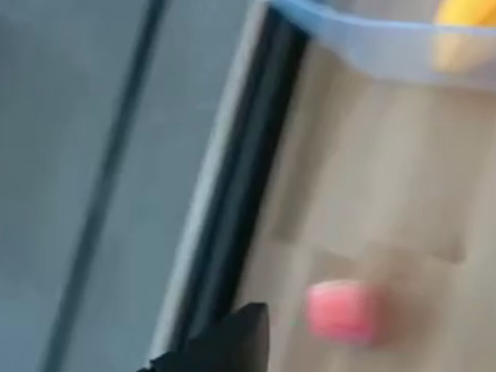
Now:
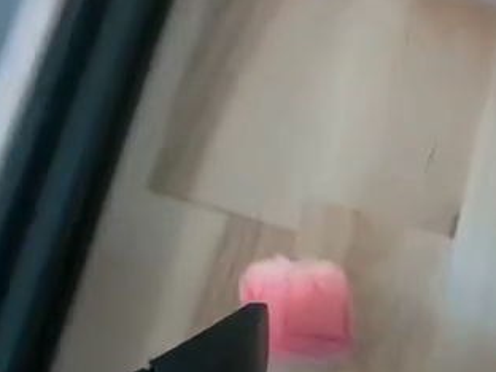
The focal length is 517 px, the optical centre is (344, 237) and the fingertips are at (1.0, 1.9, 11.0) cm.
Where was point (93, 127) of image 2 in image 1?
[240, 205]
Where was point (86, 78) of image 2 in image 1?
[237, 177]
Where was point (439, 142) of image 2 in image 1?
[453, 193]
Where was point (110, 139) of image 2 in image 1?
[251, 210]
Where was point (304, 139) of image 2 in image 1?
[362, 200]
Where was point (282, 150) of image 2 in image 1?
[349, 208]
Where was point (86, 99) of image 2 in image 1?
[236, 189]
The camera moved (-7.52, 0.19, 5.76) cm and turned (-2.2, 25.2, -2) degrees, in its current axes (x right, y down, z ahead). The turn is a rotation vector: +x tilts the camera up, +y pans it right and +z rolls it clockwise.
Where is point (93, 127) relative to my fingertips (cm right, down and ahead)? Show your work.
In image 1: (240, 205)
Lens distortion: small
With the camera's turn undone = (240, 205) rotated by (2.2, -25.2, 2) degrees = (-39, 166)
Parallax in x = -39 - 93 = -132 px
Pixels from centre = -39 - 344 = -383 px
Depth = (focal length * move right - pixels from centre * move ahead) / parallax = (517 * (-7.52) - (-383) * 5.76) / (-132) = (-3887.84 - (-2206.08)) / (-132) = -1681.76 / (-132) = 12.7 cm
Right of the camera = (x - centre x) * depth / focal length = (93 - 344) * 12.7 / 517 = -6.2 cm
Down from the camera = (y - centre y) * depth / focal length = (127 - 237) * 12.7 / 517 = -2.7 cm
Offset = (right, down, depth) - fingertips = (-6.2, -2.7, 12.7) - (1.0, 1.9, 11.0) = (-7.2, -4.6, 1.7) cm
Is that point where the fingertips would close? no
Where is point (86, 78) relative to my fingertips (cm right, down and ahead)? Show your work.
In image 1: (237, 177)
Lens distortion: small
With the camera's turn undone = (237, 177) rotated by (2.2, -25.2, 2) degrees = (-42, 131)
Parallax in x = -42 - 86 = -128 px
Pixels from centre = -42 - 344 = -386 px
Depth = (focal length * move right - pixels from centre * move ahead) / parallax = (517 * (-7.52) - (-386) * 5.76) / (-128) = (-3887.84 - (-2223.36)) / (-128) = -1664.48 / (-128) = 13.0 cm
Right of the camera = (x - centre x) * depth / focal length = (86 - 344) * 13.0 / 517 = -6.5 cm
Down from the camera = (y - centre y) * depth / focal length = (78 - 237) * 13.0 / 517 = -4.0 cm
Offset = (right, down, depth) - fingertips = (-6.5, -4.0, 13.0) - (1.0, 1.9, 11.0) = (-7.5, -5.9, 2.0) cm
Is that point where the fingertips would close? no
